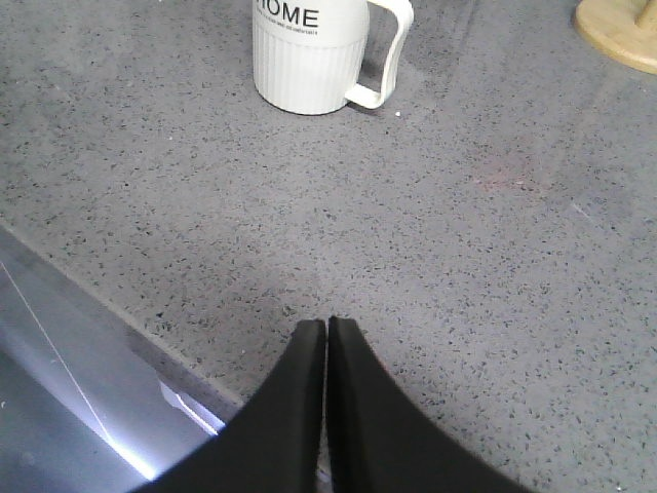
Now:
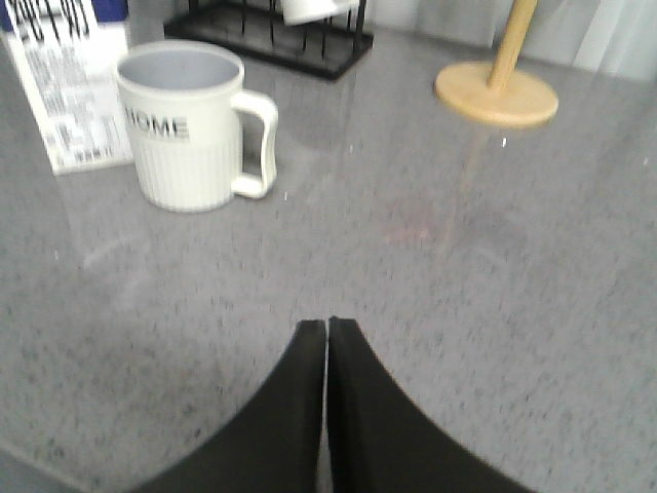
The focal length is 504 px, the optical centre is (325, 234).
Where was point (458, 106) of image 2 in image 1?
[598, 41]
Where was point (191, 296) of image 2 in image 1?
[296, 200]
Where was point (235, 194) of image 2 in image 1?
[348, 101]
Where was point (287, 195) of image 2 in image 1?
[401, 112]
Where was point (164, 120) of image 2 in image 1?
[296, 5]
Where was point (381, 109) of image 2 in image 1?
[511, 32]
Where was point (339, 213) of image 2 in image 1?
[453, 140]
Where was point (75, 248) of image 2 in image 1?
[187, 132]
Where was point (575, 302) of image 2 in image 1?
out of view
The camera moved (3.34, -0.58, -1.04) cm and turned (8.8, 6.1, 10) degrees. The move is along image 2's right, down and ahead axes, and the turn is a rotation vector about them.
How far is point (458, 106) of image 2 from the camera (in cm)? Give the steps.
Same point in image 1: (598, 41)
Lens distortion: small
Corrected for the turn = (598, 41) rotated by (-8.8, -6.1, -10) degrees = (494, 96)
Disparity in x = 494 - 458 = 36 px
Pixels from centre = 494 - 325 = 169 px
Depth = (focal length * move right - pixels from centre * move ahead) / disparity = (504 * 3.34 - 169 * (-1.04)) / 36 = (1683.36 - (-175.76)) / 36 = 1859.12 / 36 = 51.6 cm
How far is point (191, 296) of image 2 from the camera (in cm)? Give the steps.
Same point in image 1: (296, 200)
Lens distortion: small
Corrected for the turn = (296, 200) rotated by (-8.8, -6.1, -10) degrees = (243, 288)
Disparity in x = 243 - 191 = 52 px
Pixels from centre = 243 - 325 = -82 px
Depth = (focal length * move right - pixels from centre * move ahead) / disparity = (504 * 3.34 - (-82) * (-1.04)) / 52 = (1683.36 - 85.28) / 52 = 1598.08 / 52 = 30.7 cm
